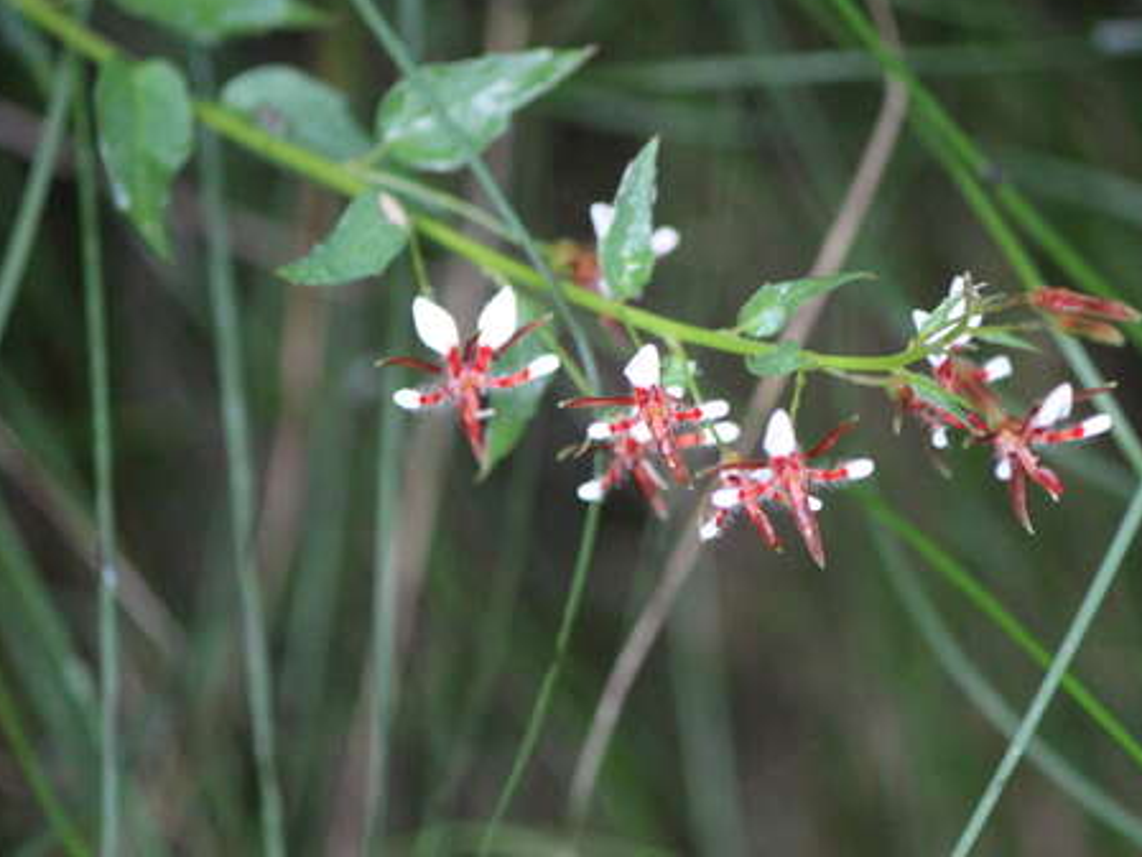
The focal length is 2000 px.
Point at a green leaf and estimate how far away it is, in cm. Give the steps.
Location: (465, 103)
Opposite edges: (381, 141), (592, 49)
Span in the image = √((592 - 381)² + (141 - 49)²) = 230 px
Physical span ≈ 2.6 cm
Depth = focal length · physical span / span in the image = 2000 · 2.6 / 230 = 22.6 cm
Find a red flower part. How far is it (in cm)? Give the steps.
Location: (781, 485)
Opposite edges: (699, 529), (870, 460)
Span in the image = √((870 - 699)² + (529 - 460)²) = 184 px
Physical span ≈ 1.8 cm
Depth = focal length · physical span / span in the image = 2000 · 1.8 / 184 = 19.6 cm
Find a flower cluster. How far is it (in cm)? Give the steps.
Location: (786, 470)
Opposite edges: (393, 399), (1107, 419)
Span in the image = √((1107 - 393)² + (419 - 399)²) = 714 px
Physical span ≈ 7.1 cm
Depth = focal length · physical span / span in the image = 2000 · 7.1 / 714 = 19.9 cm
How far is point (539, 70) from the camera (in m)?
0.224
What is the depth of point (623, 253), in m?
0.204
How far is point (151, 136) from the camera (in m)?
0.233
